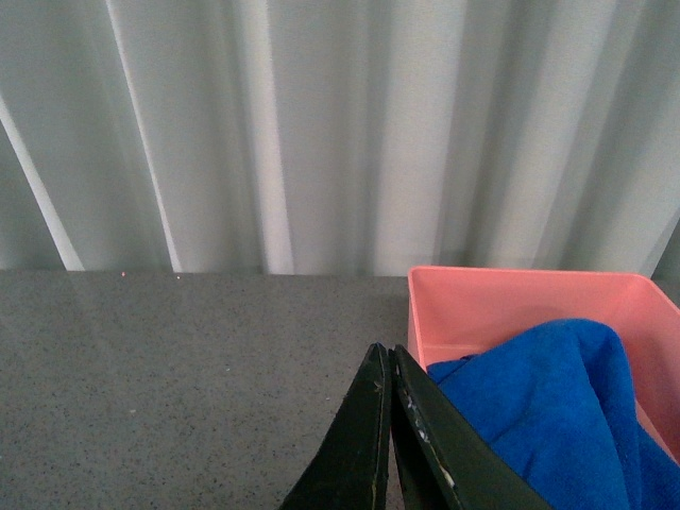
| which farther point (170, 112) vs the towel near (564, 409) | point (170, 112) |
| shallower of point (593, 256) and point (436, 270) | point (436, 270) |
| point (368, 464)-point (170, 321) closer to camera | point (368, 464) |
| point (177, 167) distance to camera | 54cm |
| depth to point (659, 32) | 46cm |
| dist point (593, 256) to the towel near (564, 409) | 38cm |
